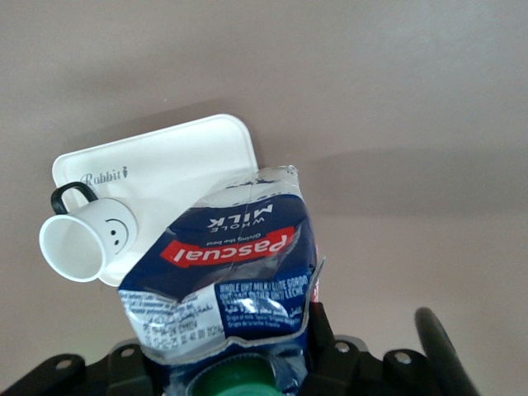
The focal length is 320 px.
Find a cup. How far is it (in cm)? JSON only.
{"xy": [81, 239], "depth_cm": 44.8}
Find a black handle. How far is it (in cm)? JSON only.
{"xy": [59, 208], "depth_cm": 40.3}
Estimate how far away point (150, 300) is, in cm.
10.0
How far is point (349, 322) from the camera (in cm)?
47.0
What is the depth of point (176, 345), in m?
0.102
